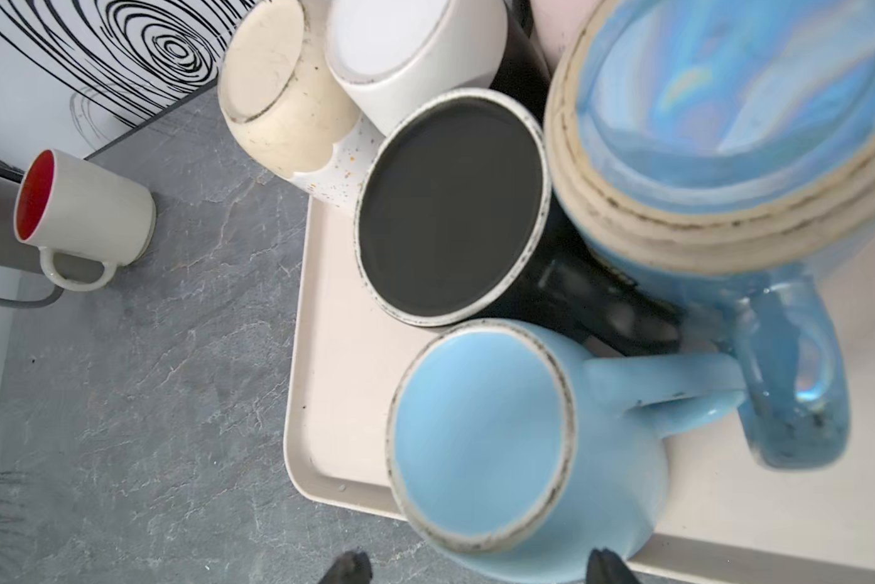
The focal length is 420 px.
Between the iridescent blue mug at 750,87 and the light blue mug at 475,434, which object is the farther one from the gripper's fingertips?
The iridescent blue mug.
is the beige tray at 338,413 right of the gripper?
No.
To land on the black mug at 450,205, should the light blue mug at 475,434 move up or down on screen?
Up.
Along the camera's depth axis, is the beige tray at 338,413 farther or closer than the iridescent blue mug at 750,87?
Farther.
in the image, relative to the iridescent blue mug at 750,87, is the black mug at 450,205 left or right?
Left.
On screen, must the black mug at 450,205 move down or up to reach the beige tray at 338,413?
Down.
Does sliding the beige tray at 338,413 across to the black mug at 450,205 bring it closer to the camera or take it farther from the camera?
Closer.
